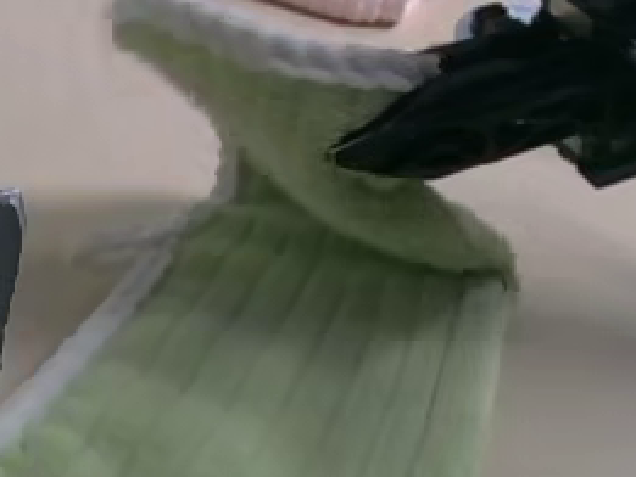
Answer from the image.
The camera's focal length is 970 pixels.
how far away is the spot at (369, 23) from the camera in this shot
I need it in inches. Roughly is fine. Return JSON.
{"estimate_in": 26}
Can you tell if the spot at (310, 10) is more than 40 inches away from the camera? Return JSON.
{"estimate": false}
Find which of the spot at (191, 458) and the spot at (354, 79) lies farther from the camera. Return JSON.
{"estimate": "spot at (354, 79)"}
